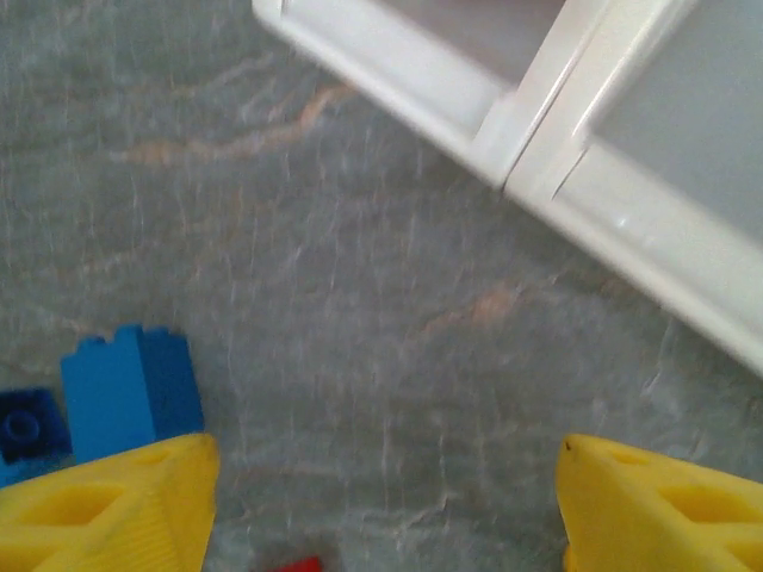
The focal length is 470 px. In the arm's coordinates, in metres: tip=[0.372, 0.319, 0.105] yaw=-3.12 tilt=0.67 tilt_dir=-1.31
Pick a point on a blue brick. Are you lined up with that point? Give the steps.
Blue brick: pixel (125, 387)
Spot straight below the gripper: (429, 418)
Offset right in the picture ≈ -0.103 m
Offset up in the picture ≈ 0.012 m
Picture right, in the arm's axes = (cos(yaw), sin(yaw)) = (cos(-3.12), sin(-3.12)) = (-1.000, -0.022)
Picture up, in the arm's axes = (-sin(yaw), cos(yaw)) = (0.022, -1.000)
Move = offset right × picture right + offset up × picture up = -0.103 × (-1.000, -0.022) + 0.012 × (0.022, -1.000) = (0.103, -0.010) m
New position = tip + move = (0.372, 0.319) + (0.103, -0.010) = (0.475, 0.309) m
Distance to move = √(0.103² + (-0.010)²) = 0.103 m
Lined up (within 0.02 m)? 0.103 ≥ 0.02, so no
